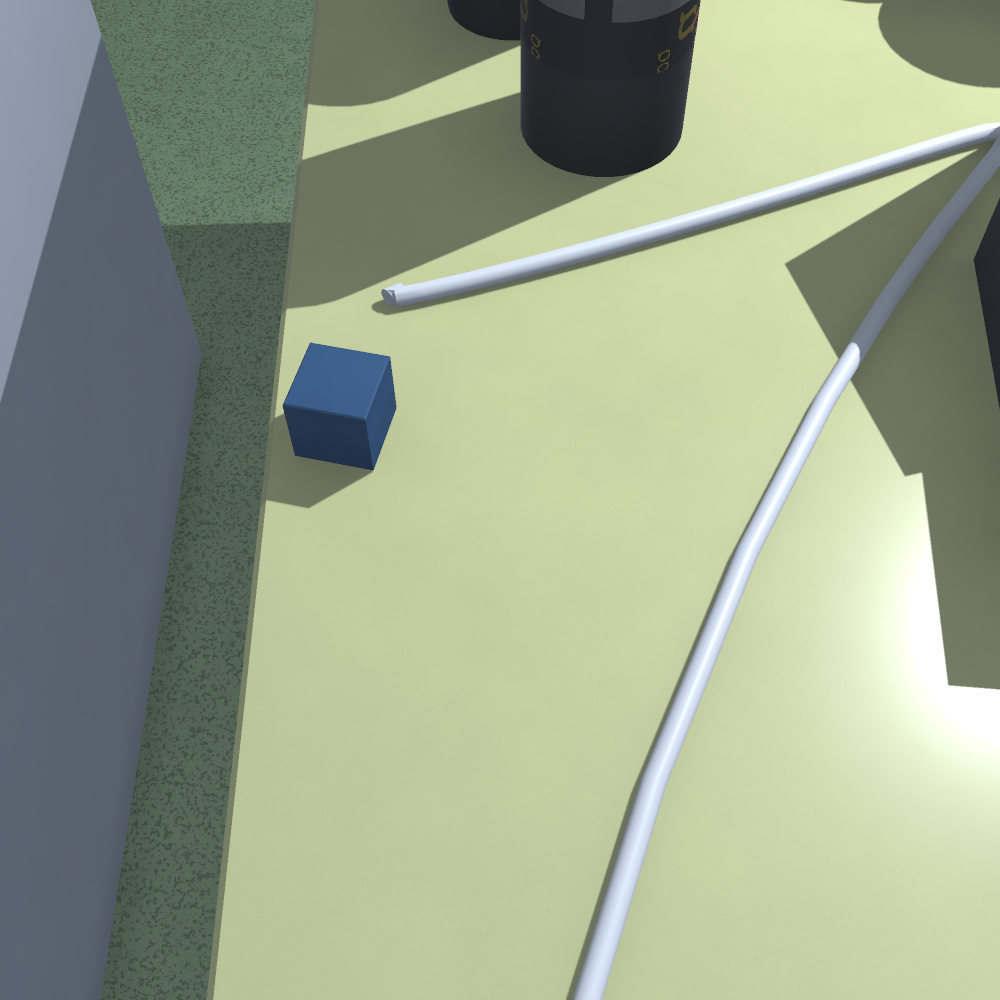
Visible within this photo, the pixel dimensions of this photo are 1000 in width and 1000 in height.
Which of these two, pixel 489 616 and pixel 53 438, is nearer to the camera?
pixel 489 616

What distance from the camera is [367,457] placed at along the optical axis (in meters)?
0.352

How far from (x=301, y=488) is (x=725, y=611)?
0.127 m

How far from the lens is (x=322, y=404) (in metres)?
0.340

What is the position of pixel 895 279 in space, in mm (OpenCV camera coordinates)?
(128, -71, 392)

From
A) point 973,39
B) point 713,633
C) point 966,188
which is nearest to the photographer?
point 713,633

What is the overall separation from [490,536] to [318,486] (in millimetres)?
54

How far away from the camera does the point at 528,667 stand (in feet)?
1.049

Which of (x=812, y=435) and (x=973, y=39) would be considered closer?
(x=812, y=435)

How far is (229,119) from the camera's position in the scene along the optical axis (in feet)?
5.324

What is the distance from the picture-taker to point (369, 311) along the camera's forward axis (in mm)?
394

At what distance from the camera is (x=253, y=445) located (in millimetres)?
1306

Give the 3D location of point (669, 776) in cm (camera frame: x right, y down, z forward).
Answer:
(4.2, 6.8, 29.8)

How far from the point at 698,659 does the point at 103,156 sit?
89.7cm

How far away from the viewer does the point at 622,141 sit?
41.8cm

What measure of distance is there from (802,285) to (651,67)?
87 mm

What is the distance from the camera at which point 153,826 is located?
1.065 m
